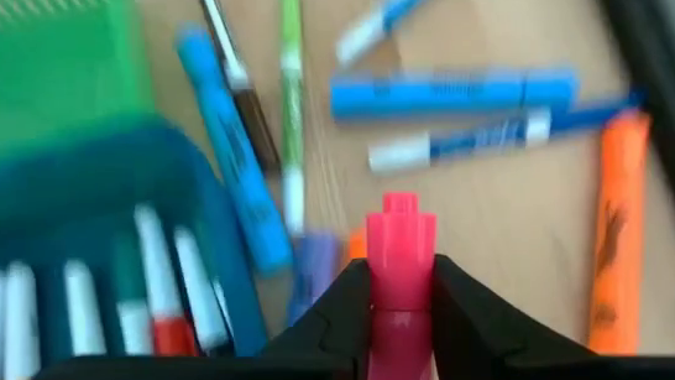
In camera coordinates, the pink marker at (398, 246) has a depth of 0.093m.
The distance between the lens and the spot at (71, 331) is 0.180m.
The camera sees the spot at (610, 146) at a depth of 0.182m.
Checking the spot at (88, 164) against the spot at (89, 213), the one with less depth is the spot at (88, 164).
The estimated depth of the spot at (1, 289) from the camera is 0.184m.
